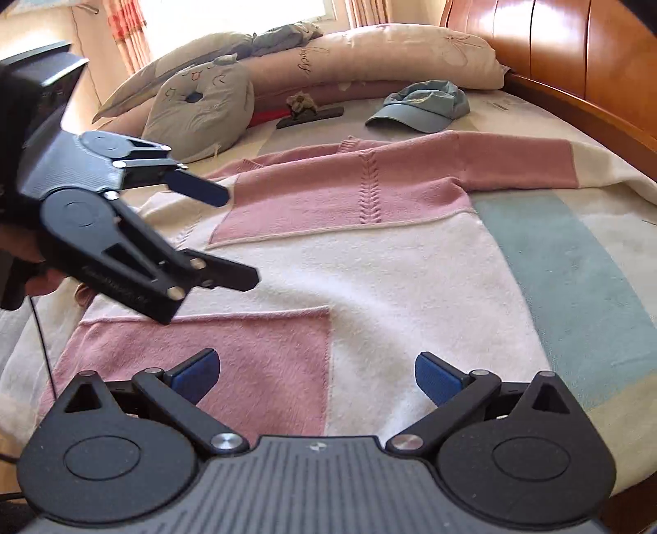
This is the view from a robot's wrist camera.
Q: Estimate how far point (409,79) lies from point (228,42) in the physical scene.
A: Straight-line distance, point (228,42) to point (409,79): 0.552 m.
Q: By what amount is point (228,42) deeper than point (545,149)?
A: Point (228,42) sits deeper in the scene than point (545,149), by 0.405 m.
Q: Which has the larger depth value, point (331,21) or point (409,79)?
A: Looking at point (331,21) and point (409,79), the one further back is point (331,21).
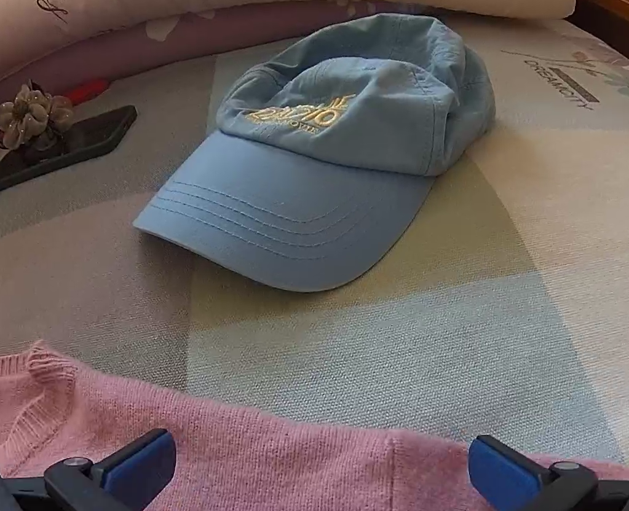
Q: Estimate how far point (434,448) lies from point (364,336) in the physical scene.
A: Straight-line distance, point (364,336) to point (434,448): 0.064 m.
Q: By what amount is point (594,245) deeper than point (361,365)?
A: Point (594,245) sits deeper in the scene than point (361,365), by 0.031 m.
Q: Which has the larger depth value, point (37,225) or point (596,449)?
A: Looking at point (37,225) and point (596,449), the one further back is point (37,225).
